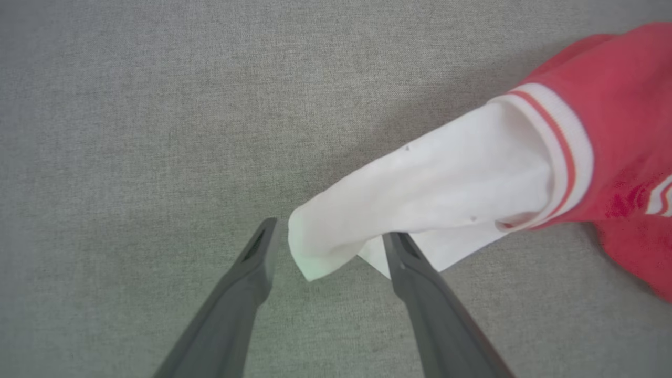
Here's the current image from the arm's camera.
Q: How far off is pixel x=73, y=46 from pixel x=280, y=295? In centimeters, please. Digits only.
A: 22.3
Q: nearer the camera? pixel x=101, y=217 or pixel x=73, y=46
A: pixel x=101, y=217
Q: please estimate depth for pixel x=378, y=122
In centimeters, please. Digits only.
A: 16.2
Q: In this picture, how far from the camera is pixel x=171, y=217? In centimeters, please. Digits only.
A: 14.6
Q: How much distance separates the camera from pixel x=273, y=144? In centimeters, please. Digits only.
A: 15.6
Q: How far is it from pixel x=171, y=217 over to pixel x=184, y=214? In centimeters, please. Digits only.
A: 0.8
Q: Is the separation between pixel x=280, y=295 and the camera under 10 centimeters? True or false?
A: false
